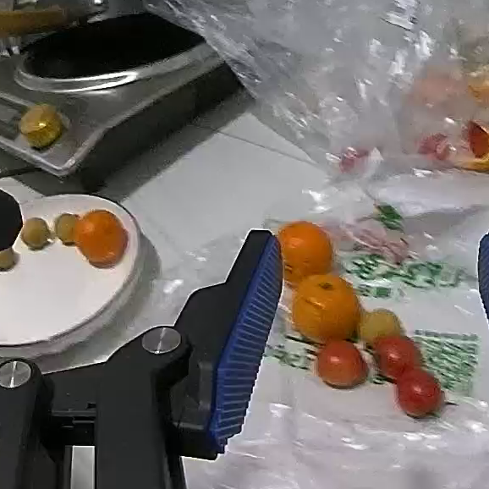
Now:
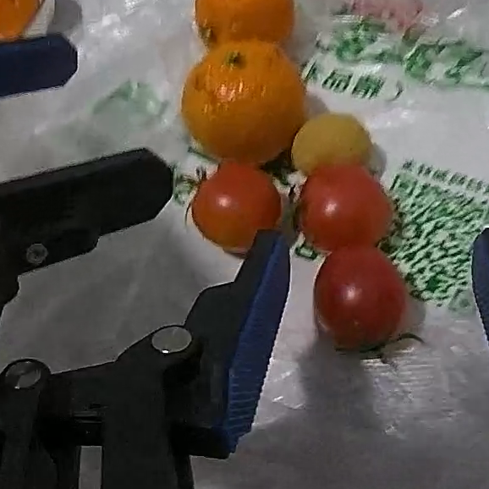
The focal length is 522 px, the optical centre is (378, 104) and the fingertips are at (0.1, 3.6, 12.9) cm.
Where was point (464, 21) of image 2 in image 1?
[433, 250]
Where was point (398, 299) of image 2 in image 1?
[438, 387]
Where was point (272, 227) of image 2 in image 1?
[362, 369]
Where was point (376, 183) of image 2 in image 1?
[409, 340]
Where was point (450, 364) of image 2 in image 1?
[465, 416]
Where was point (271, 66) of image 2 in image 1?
[344, 288]
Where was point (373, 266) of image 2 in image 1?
[419, 378]
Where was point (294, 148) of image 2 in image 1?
[360, 329]
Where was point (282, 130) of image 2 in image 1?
[352, 321]
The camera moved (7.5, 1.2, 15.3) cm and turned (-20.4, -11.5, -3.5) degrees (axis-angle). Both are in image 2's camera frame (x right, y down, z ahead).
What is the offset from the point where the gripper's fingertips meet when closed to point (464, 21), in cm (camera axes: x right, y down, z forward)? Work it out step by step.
Match in image 1: (433, 250)
Lens distortion: small
Corrected for the turn = (433, 250) rotated by (20.4, 11.5, 3.5) degrees = (536, 68)
Shift in x = 536 - 464 = 72 px
Pixels from centre = 536 - 378 = 158 px
Depth = (focal length * move right - pixels from centre * move ahead) / shift = (522 * 7.5 - 158 * 15.3) / 72 = (3915 - 2417.4) / 72 = 1497.6 / 72 = 20.8 cm
Right of the camera = (x - centre x) * depth / focal length = (464 - 378) * 20.8 / 522 = 3.4 cm
Down from the camera = (y - centre y) * depth / focal length = (21 - 104) * 20.8 / 522 = -3.3 cm
Offset = (right, down, depth) - fingertips = (3.4, -3.3, 20.8) - (0.1, 3.6, 12.9) = (3.3, -6.9, 7.9) cm
Between the fingers? no
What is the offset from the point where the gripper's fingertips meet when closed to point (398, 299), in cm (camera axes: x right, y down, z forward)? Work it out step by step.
Match in image 1: (438, 387)
Lens distortion: significant, but it mostly cancels in the depth
Corrected for the turn = (438, 387) rotated by (20.4, 11.5, 3.5) degrees = (524, 190)
Shift in x = 524 - 398 = 126 px
Pixels from centre = 524 - 378 = 146 px
Depth = (focal length * move right - pixels from centre * move ahead) / shift = (522 * 7.5 - 146 * 15.3) / 126 = (3915 - 2233.8) / 126 = 1681.2 / 126 = 13.3 cm
Right of the camera ~ 0.6 cm
Down from the camera ~ 5.3 cm
Offset = (right, down, depth) - fingertips = (0.6, 5.3, 13.3) - (0.1, 3.6, 12.9) = (0.5, 1.7, 0.4) cm
Between the fingers? maybe
